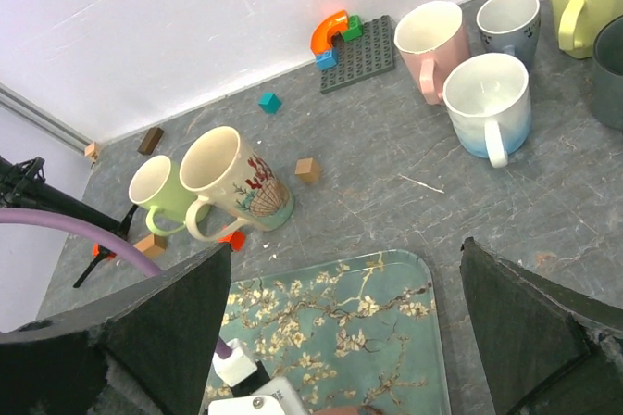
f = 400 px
[request] If a card slides sideways across the lens and the beige mug at (x=232, y=182) is still visible after the yellow ceramic mug at (x=587, y=2) is hidden, which side did the card come from, left or right?
Options: left | right
[reply] right
[request] Which side of the gripper, right or left, faces toward the yellow ceramic mug at (x=587, y=2) in the camera image?
Options: left | right
[reply] right
[request] If you cropped rows off the bottom of the photo one at a time, which of the beige mug at (x=232, y=182) or the yellow ceramic mug at (x=587, y=2) would disappear first?
Options: the yellow ceramic mug | the beige mug
[reply] the beige mug
